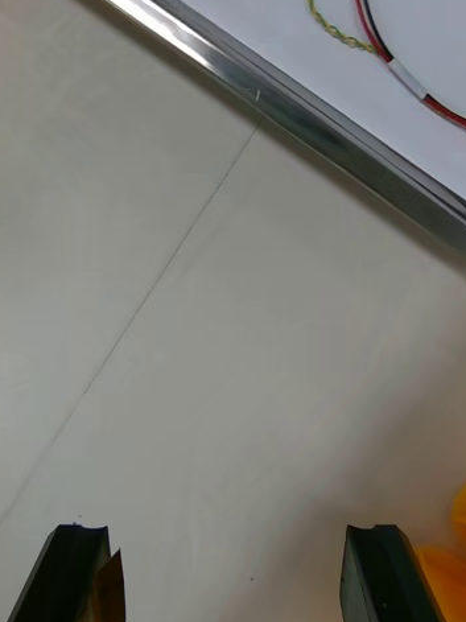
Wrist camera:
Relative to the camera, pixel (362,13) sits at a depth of 23 cm.
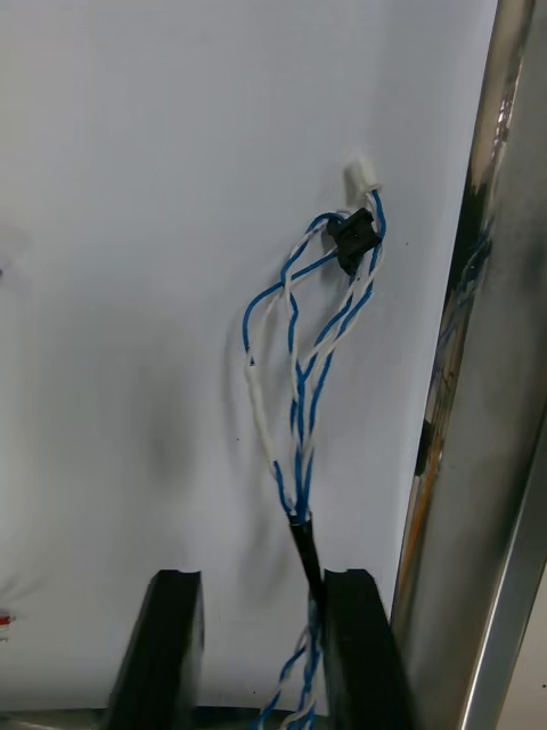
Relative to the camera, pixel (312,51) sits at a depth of 10 cm.
